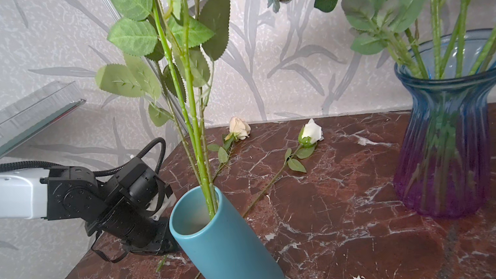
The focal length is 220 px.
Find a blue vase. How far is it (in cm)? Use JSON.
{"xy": [219, 242], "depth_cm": 24.0}
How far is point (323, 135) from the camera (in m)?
0.576
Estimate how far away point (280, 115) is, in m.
0.754
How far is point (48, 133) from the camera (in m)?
0.659
